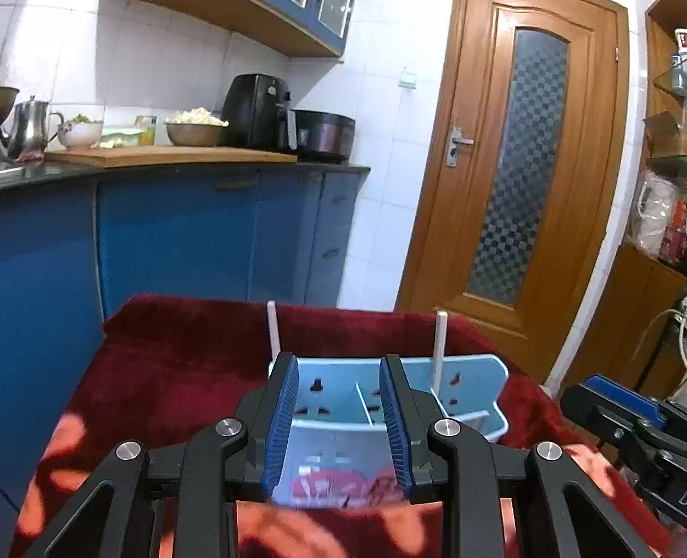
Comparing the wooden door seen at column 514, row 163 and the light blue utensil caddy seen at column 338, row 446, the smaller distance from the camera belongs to the light blue utensil caddy.
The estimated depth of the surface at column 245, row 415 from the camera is 8.2 centimetres.
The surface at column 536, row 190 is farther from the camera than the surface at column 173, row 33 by 41.7 centimetres.
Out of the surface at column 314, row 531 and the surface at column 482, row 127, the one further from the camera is the surface at column 482, row 127.
